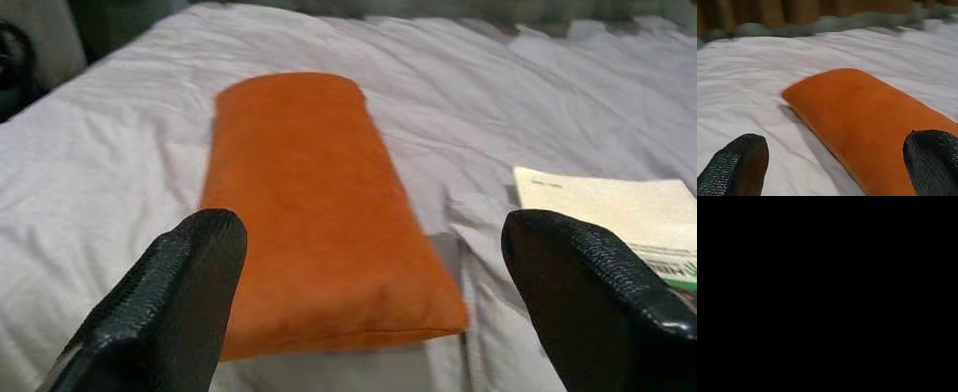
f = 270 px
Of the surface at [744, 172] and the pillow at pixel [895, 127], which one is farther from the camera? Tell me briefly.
That's the pillow at pixel [895, 127].
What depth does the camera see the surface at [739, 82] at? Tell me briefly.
858 millimeters or so.
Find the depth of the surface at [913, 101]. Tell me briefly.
The surface at [913, 101] sits about 534 millimeters away.
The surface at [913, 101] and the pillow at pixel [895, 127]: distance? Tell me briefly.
I get 106 millimeters.
